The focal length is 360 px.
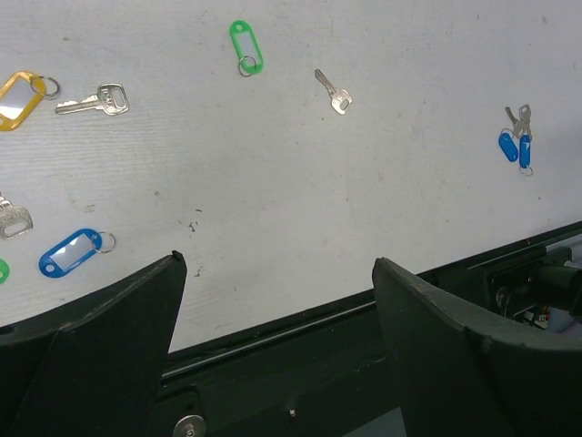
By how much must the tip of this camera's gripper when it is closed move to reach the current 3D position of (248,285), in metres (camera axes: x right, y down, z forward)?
(-0.034, 0.043, 0.197)

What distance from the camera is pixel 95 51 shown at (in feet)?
0.92

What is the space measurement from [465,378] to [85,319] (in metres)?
0.08

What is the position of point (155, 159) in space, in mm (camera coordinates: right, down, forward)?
(-114, -53, 303)

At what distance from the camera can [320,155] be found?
0.37 metres

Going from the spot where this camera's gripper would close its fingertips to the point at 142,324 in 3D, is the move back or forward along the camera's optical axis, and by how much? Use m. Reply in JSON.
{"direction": "back", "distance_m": 0.041}

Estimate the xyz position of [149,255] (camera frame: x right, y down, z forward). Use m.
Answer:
(-0.119, 0.028, 0.305)

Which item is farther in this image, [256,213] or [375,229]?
[375,229]

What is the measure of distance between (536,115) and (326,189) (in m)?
0.38

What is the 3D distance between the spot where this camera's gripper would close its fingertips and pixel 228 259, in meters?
0.20

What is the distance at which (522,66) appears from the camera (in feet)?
1.65

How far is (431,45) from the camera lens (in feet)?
1.40

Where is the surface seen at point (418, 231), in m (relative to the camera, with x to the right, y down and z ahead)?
(0.159, 0.011, 0.437)

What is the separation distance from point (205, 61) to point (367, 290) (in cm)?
29.1

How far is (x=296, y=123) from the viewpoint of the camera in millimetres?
357

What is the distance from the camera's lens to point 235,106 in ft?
1.08

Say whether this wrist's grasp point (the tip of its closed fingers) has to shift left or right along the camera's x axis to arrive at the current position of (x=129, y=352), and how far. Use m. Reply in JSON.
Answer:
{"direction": "left", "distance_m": 0.040}

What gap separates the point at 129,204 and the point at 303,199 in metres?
0.16

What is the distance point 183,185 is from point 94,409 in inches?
9.76

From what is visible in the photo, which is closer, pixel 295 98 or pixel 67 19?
pixel 67 19

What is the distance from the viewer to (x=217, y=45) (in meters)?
0.32

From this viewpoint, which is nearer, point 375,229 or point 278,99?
point 278,99

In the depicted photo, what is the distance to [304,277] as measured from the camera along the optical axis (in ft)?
1.22

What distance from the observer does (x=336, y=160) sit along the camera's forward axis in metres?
0.38

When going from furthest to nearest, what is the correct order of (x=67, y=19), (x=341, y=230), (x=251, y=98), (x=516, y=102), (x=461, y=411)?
(x=516, y=102) → (x=341, y=230) → (x=251, y=98) → (x=67, y=19) → (x=461, y=411)

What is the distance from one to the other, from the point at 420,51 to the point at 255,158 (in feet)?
0.82

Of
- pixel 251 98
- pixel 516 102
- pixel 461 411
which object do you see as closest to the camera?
pixel 461 411
